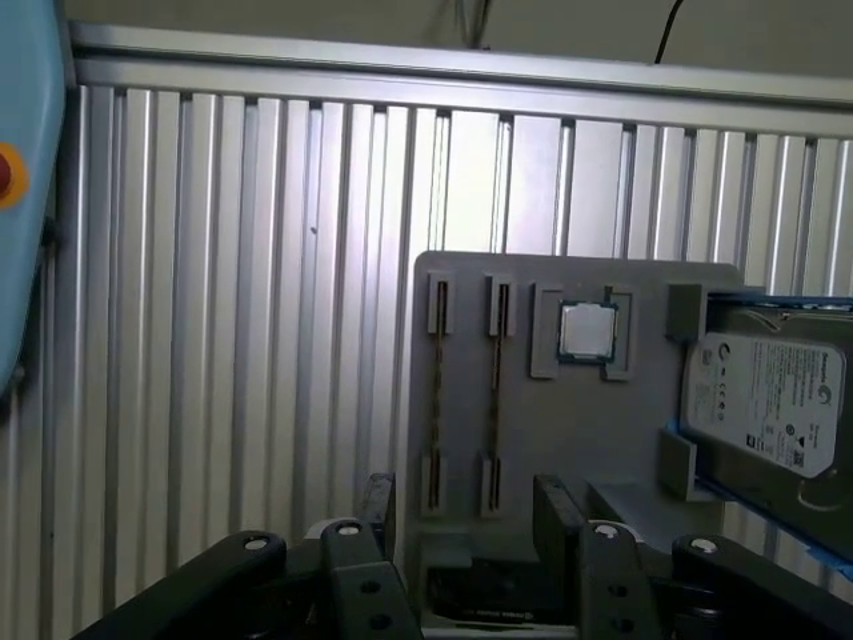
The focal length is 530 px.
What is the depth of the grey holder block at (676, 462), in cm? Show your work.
Actual size ≈ 4.4 cm
Edge pixels: (665, 429), (690, 500)
Size in pixels = sqrt((690 - 665)^2 + (500 - 429)^2) = 75 px
Distance from the camera = focal length * actual size / size in pixels = 530 * 4.4 / 75 = 31.1 cm
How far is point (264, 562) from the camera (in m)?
0.096
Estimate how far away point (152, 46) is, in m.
0.317
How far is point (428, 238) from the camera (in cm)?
33.0
